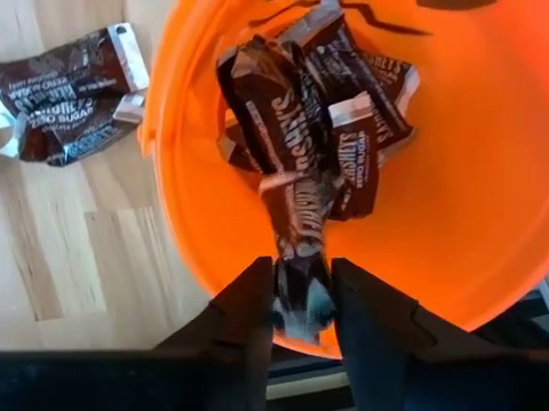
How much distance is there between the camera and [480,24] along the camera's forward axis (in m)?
0.14

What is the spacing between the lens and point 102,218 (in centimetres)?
21.5

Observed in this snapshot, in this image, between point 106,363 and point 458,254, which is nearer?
point 106,363

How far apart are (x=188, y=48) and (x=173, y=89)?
11mm

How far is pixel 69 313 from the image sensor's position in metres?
0.23

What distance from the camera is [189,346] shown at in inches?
2.29

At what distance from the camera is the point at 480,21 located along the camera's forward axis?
142 mm

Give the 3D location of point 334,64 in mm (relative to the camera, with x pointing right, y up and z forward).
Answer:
(28, 66, 173)

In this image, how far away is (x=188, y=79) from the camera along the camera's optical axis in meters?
0.10

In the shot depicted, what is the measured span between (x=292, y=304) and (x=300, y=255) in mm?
13

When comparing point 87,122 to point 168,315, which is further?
point 168,315

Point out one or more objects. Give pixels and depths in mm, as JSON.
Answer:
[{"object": "orange cup", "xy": [495, 171], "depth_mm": 158}, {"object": "dark brown candy bar", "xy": [300, 217], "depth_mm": 102}]

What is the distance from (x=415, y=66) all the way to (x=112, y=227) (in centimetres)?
19.1

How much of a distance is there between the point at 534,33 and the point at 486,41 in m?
0.02

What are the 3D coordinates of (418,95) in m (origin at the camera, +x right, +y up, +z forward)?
(0.077, 0.059, 0.199)

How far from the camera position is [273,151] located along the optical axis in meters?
0.17

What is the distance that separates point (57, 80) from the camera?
17.7 cm

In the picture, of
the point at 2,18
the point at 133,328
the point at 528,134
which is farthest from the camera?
the point at 133,328
